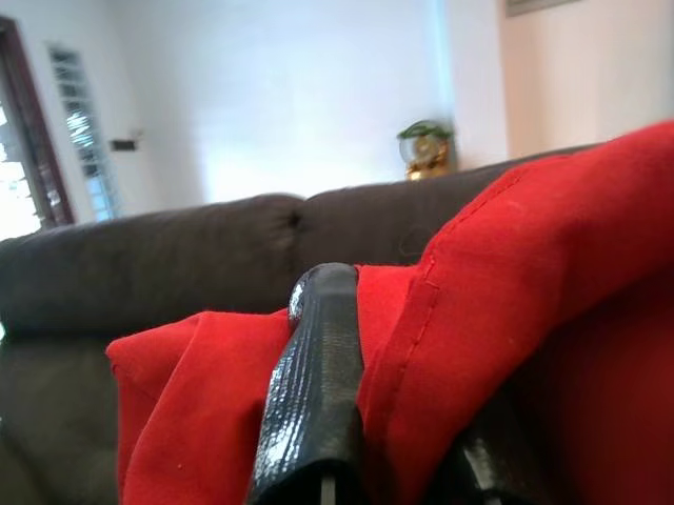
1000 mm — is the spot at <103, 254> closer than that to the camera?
Yep.
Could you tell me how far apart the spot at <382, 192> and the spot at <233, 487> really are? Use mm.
632
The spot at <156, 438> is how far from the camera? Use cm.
7.4
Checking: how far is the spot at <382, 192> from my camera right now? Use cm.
68.1
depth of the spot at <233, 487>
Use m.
0.070
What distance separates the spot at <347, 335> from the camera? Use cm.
6.4
